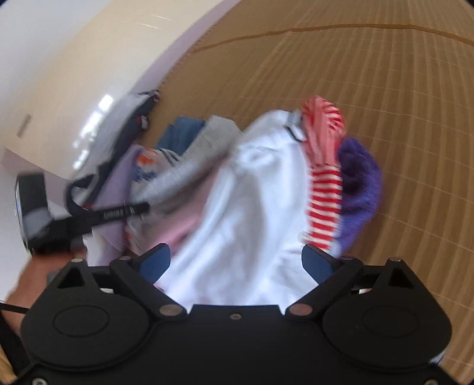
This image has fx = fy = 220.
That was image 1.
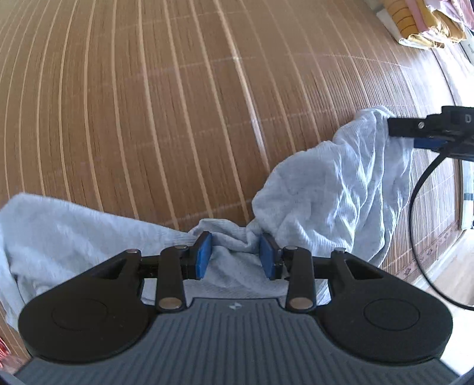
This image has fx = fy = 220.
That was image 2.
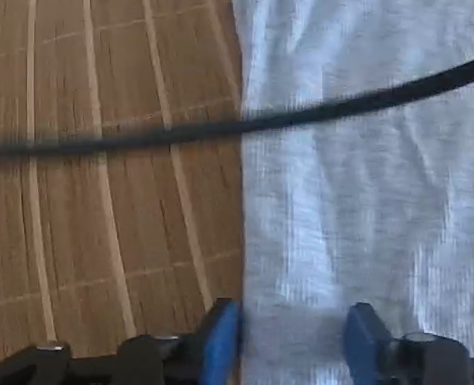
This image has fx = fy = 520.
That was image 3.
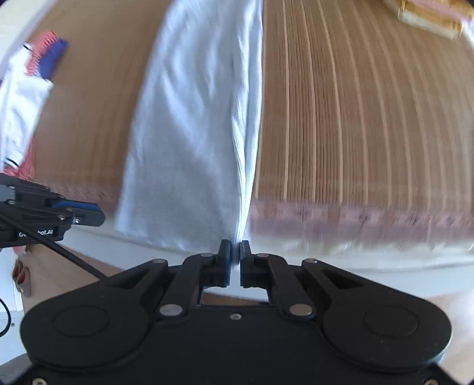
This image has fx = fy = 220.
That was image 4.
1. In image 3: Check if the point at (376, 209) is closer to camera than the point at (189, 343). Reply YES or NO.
NO
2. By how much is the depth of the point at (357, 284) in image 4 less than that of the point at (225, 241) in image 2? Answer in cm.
6.8
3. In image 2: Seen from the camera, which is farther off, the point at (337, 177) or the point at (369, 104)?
point at (369, 104)
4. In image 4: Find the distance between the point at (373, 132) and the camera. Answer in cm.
18.2
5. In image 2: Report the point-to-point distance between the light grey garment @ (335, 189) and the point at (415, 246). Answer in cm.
18.4
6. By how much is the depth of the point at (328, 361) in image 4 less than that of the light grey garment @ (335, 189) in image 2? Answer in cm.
10.1
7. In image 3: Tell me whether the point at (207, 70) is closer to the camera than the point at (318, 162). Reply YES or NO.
NO
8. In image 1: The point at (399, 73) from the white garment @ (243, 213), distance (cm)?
36.2
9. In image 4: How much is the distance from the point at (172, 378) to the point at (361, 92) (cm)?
25.9
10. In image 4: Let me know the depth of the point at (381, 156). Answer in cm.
17.9
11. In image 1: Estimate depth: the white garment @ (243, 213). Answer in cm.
21.4
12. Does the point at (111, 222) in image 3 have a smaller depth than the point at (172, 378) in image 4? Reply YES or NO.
NO
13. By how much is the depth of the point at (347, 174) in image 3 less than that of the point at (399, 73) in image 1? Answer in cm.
8.1
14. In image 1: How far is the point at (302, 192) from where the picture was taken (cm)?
20.9
